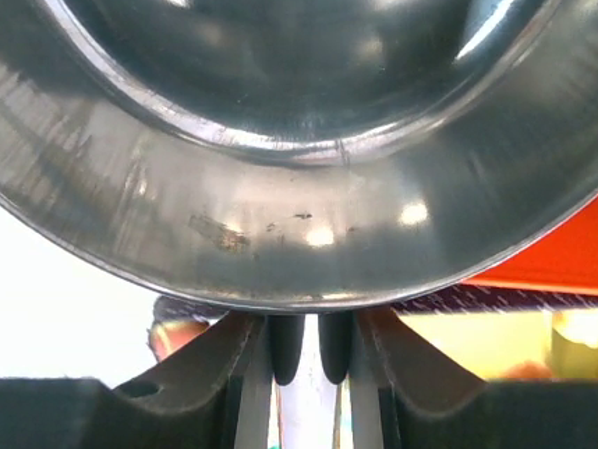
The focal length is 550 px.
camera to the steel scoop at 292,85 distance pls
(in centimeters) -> 10.8 cm
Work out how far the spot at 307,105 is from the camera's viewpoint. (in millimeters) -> 110 mm
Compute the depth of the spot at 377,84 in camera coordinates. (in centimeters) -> 10.8 cm
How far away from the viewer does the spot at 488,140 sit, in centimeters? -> 10.5 cm
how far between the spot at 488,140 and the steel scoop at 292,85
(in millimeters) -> 40 mm
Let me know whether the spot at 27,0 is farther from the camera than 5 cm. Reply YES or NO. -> YES
